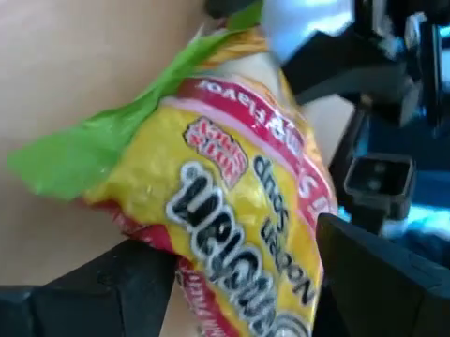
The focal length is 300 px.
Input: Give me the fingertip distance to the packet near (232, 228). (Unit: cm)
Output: ~2.7 centimetres
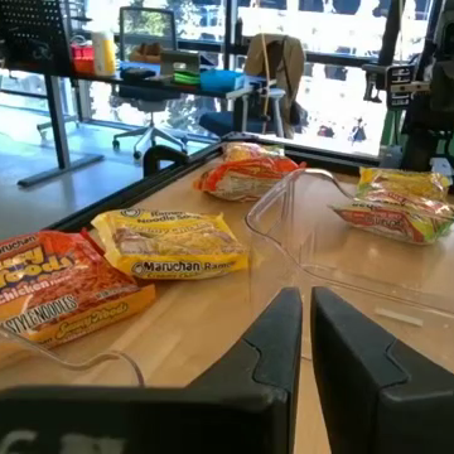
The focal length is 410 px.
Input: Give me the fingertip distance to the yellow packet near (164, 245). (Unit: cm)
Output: ~31.1 centimetres
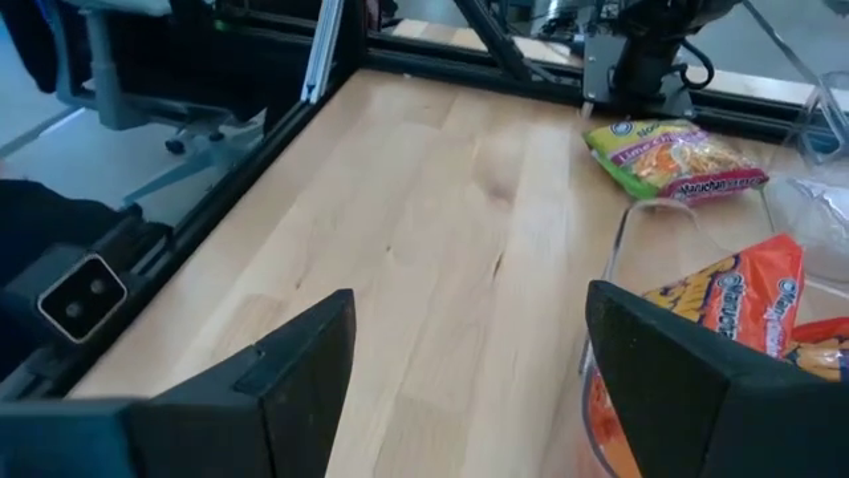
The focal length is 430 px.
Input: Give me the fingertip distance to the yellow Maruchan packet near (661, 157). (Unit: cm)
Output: ~35.5 centimetres
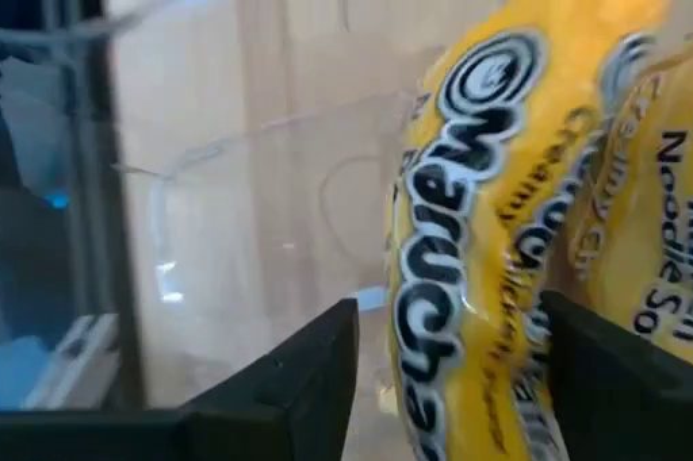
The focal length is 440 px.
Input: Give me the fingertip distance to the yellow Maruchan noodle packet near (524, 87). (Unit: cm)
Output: ~5.6 centimetres
